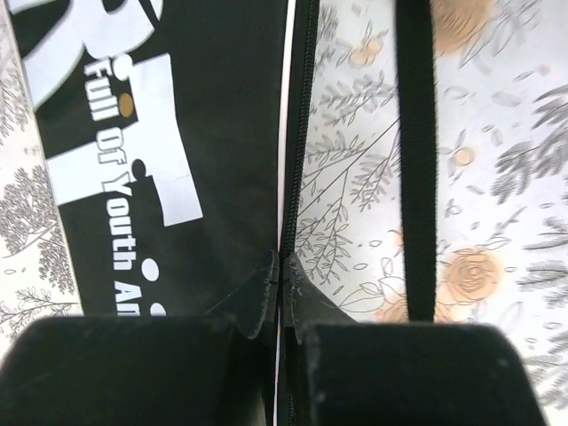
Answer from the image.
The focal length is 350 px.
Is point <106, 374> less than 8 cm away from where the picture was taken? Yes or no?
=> yes
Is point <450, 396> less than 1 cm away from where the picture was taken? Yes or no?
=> no
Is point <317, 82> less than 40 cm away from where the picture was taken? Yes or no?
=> yes
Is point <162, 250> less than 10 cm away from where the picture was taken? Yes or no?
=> no
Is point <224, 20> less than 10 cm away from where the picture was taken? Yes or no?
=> no
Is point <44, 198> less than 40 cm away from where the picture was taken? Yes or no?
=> yes
